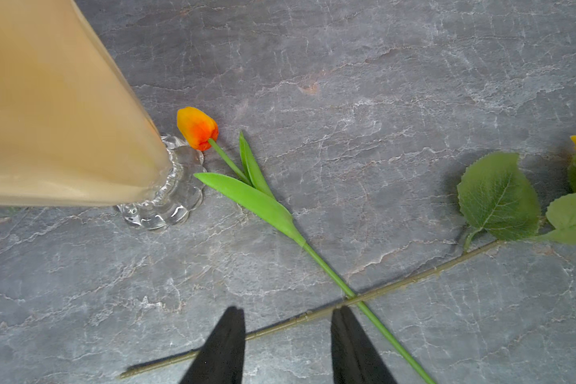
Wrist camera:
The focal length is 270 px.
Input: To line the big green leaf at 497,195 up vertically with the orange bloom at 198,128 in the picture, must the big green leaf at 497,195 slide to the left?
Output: Yes.
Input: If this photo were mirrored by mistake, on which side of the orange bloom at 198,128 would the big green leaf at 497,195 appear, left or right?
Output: Left.
